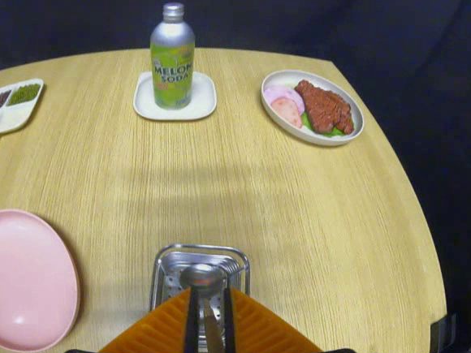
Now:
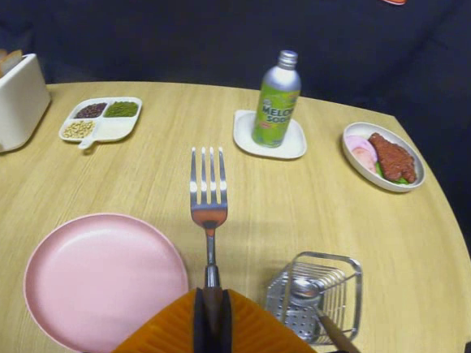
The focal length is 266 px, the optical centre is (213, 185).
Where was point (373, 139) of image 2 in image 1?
[300, 87]
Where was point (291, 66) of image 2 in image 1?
[178, 18]
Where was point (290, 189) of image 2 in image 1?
[194, 155]
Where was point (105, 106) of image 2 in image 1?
[9, 94]
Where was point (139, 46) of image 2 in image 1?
[46, 23]
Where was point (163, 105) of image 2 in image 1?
[67, 81]
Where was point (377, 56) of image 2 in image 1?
[305, 0]
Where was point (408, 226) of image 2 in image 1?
[345, 186]
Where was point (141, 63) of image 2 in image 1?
[51, 40]
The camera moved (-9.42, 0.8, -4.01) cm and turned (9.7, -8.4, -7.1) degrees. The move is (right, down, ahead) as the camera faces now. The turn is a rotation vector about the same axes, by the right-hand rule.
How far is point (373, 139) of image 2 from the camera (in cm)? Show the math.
Match in image 1: (300, 87)
Lens distortion: too large to triangulate
Depth ≈ 48.3 cm
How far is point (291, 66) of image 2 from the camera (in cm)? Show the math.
Match in image 1: (178, 18)
Lens distortion: too large to triangulate
Depth ≈ 35.6 cm
